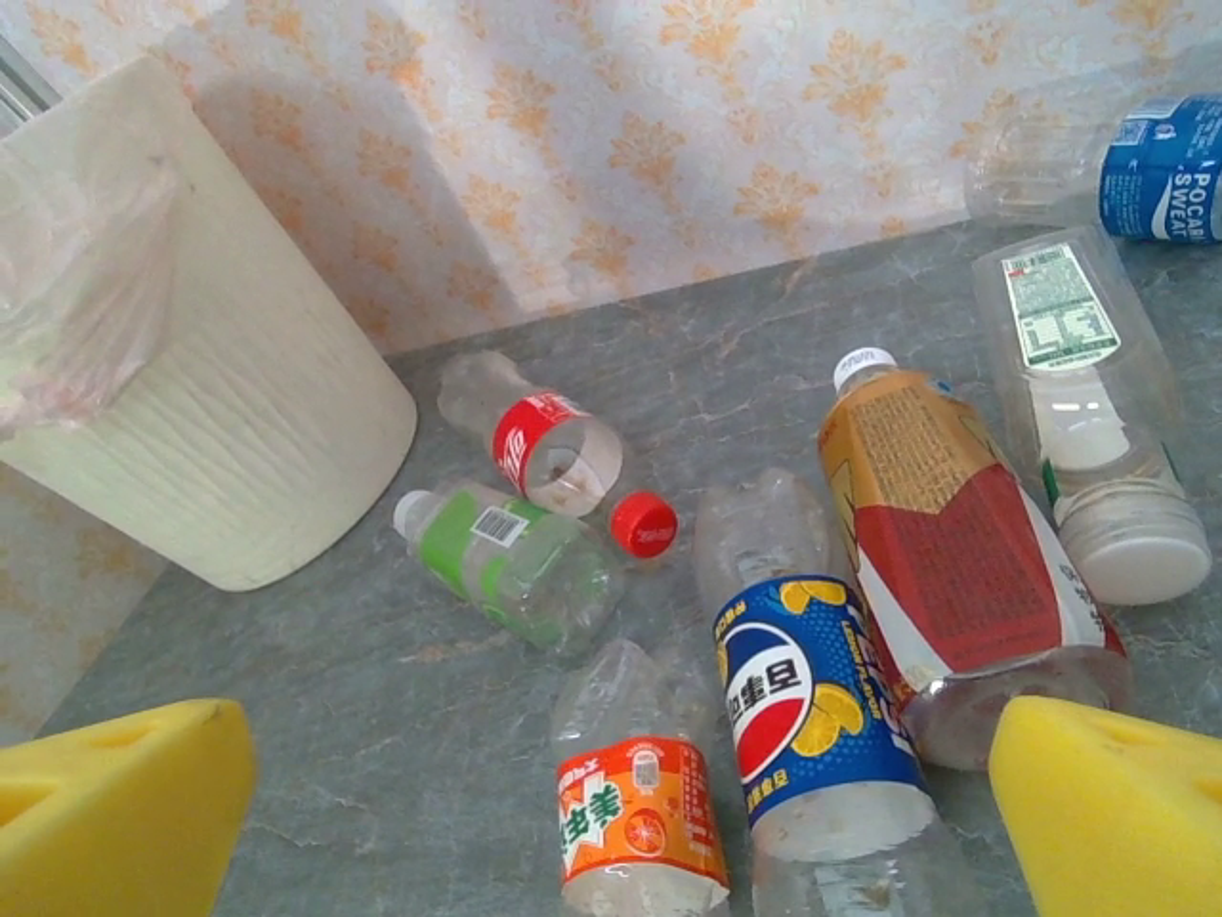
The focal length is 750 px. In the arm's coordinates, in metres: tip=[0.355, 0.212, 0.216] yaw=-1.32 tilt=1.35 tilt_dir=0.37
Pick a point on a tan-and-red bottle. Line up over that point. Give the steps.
Tan-and-red bottle: at (946, 554)
Spot straight below the gripper: below the image
Error right in the image ≈ 0.050 m
Error up in the image ≈ 0.111 m
Image right, in the arm's axes = (cos(yaw), sin(yaw)) = (cos(-1.32), sin(-1.32)) = (0.248, -0.969)
Image up, in the arm's axes = (-sin(yaw), cos(yaw)) = (0.969, 0.248)
Move = error right · image right + error up · image up = 0.050 · (0.248, -0.969) + 0.111 · (0.969, 0.248) = (0.120, -0.021) m
Target = tip + move = (0.355, 0.212) + (0.120, -0.021) = (0.475, 0.191) m
Length of the move = √(0.120² + (-0.021)²) = 0.122 m
Lined up already (within 0.02 m)? 0.122 ≥ 0.02, so no
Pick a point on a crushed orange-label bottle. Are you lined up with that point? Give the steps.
Crushed orange-label bottle: at (640, 822)
Spot straight below the gripper: below the image
Error right in the image ≈ -0.066 m
Error up in the image ≈ 0.055 m
Image right, in the arm's axes = (cos(yaw), sin(yaw)) = (cos(-1.32), sin(-1.32)) = (0.248, -0.969)
Image up, in the arm's axes = (-sin(yaw), cos(yaw)) = (0.969, 0.248)
Move = error right · image right + error up · image up = -0.066 · (0.248, -0.969) + 0.055 · (0.969, 0.248) = (0.037, 0.078) m
Target = tip + move = (0.355, 0.212) + (0.037, 0.078) = (0.392, 0.290) m
Length of the move = √(0.037² + 0.078²) = 0.086 m
Lined up (within 0.02 m)? 0.086 ≥ 0.02, so no
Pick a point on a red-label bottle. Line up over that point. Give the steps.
Red-label bottle: at (545, 436)
Spot straight below the gripper: below the image
Error right in the image ≈ -0.111 m
Error up in the image ≈ 0.261 m
Image right, in the arm's axes = (cos(yaw), sin(yaw)) = (cos(-1.32), sin(-1.32)) = (0.248, -0.969)
Image up, in the arm's axes = (-sin(yaw), cos(yaw)) = (0.969, 0.248)
Move = error right · image right + error up · image up = -0.111 · (0.248, -0.969) + 0.261 · (0.969, 0.248) = (0.225, 0.172) m
Target = tip + move = (0.355, 0.212) + (0.225, 0.172) = (0.580, 0.384) m
Length of the move = √(0.225² + 0.172²) = 0.283 m
Lined up already (within 0.02 m)? 0.283 ≥ 0.02, so no
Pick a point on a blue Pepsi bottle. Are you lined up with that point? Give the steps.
Blue Pepsi bottle: at (802, 698)
Spot straight below the gripper: below the image
Error right in the image ≈ -0.006 m
Error up in the image ≈ 0.080 m
Image right, in the arm's axes = (cos(yaw), sin(yaw)) = (cos(-1.32), sin(-1.32)) = (0.248, -0.969)
Image up, in the arm's axes = (-sin(yaw), cos(yaw)) = (0.969, 0.248)
Move = error right · image right + error up · image up = -0.006 · (0.248, -0.969) + 0.080 · (0.969, 0.248) = (0.076, 0.026) m
Target = tip + move = (0.355, 0.212) + (0.076, 0.026) = (0.431, 0.238) m
Length of the move = √(0.076² + 0.026²) = 0.080 m
Lined up (within 0.02 m)? 0.080 ≥ 0.02, so no
